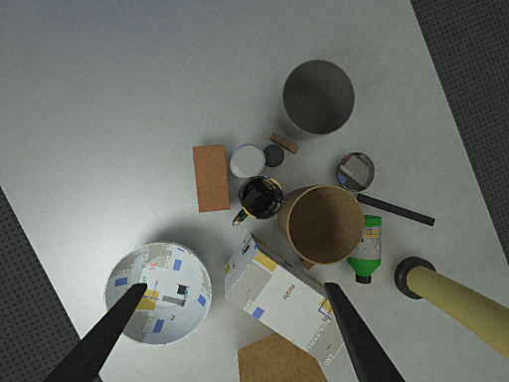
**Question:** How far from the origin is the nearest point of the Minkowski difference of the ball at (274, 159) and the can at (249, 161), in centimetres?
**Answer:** 1

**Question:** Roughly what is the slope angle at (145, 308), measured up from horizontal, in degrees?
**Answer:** 42

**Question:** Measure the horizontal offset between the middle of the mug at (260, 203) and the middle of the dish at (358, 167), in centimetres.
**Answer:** 21

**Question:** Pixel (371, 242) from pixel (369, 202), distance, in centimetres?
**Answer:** 10

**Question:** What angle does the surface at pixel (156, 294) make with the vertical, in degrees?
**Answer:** 90

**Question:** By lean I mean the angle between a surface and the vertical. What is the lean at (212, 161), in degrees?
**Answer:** 90

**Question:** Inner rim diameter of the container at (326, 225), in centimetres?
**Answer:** 13

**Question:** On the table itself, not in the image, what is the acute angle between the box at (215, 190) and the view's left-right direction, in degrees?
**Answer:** 85

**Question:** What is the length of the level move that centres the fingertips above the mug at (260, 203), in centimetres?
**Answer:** 7

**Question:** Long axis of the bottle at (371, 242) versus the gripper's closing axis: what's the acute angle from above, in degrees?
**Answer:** 90

